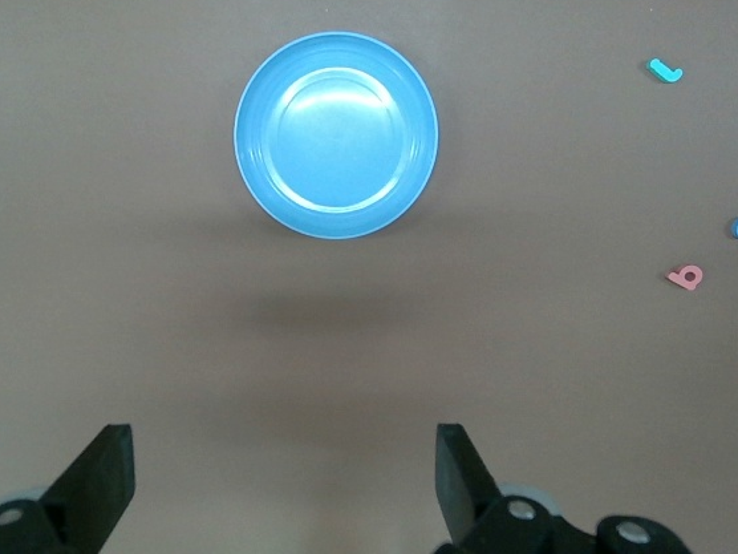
Input: Give your best guess for how wide the blue plate is. (in cm) Digits only.
Output: 19.6
Input: How far away does the blue plate sit from the point where this was shot, in cm? Digits only.
Output: 51.3
